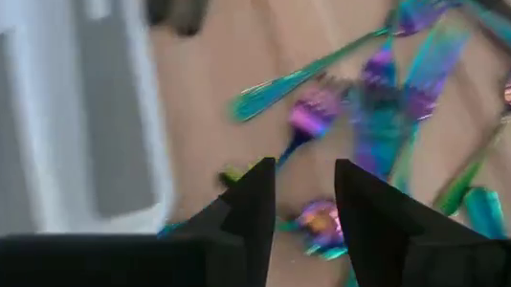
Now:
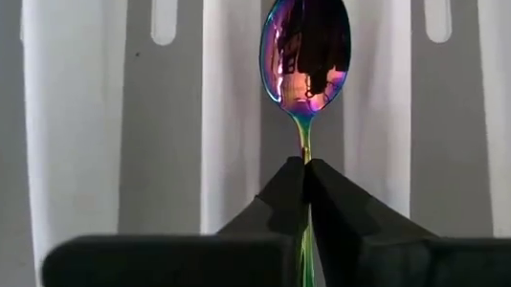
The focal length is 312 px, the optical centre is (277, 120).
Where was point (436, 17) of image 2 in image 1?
[97, 5]
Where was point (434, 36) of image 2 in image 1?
[97, 16]
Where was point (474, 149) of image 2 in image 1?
[128, 78]
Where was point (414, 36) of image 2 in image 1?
[83, 18]
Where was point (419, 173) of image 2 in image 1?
[92, 100]
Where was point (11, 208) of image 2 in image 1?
out of view
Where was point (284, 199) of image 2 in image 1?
on the gripper
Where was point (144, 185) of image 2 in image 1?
out of view
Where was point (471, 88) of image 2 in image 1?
[125, 42]
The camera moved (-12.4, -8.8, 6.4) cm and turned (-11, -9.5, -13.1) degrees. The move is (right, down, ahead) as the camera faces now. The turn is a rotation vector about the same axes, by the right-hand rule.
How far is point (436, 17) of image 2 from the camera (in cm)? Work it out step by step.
In image 1: (97, 5)
Lens distortion: small
Corrected for the turn = (97, 5) rotated by (11, 9.5, 13.1) degrees = (183, -92)
Shift in x = 183 - 436 = -253 px
Pixels from centre = 183 - 277 = -94 px
Depth = (focal length · move right - pixels from centre · move ahead) / shift = (312 · (-12.4) - (-94) · 6.4) / (-253) = (-3868.8 - (-601.6)) / (-253) = -3267.2 / (-253) = 12.9 cm
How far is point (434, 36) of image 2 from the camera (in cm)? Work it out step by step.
In image 1: (97, 16)
Lens distortion: small
Corrected for the turn = (97, 16) rotated by (11, 9.5, 13.1) degrees = (181, -79)
Shift in x = 181 - 434 = -253 px
Pixels from centre = 181 - 277 = -96 px
Depth = (focal length · move right - pixels from centre · move ahead) / shift = (312 · (-12.4) - (-96) · 6.4) / (-253) = (-3868.8 - (-614.4)) / (-253) = -3254.4 / (-253) = 12.9 cm
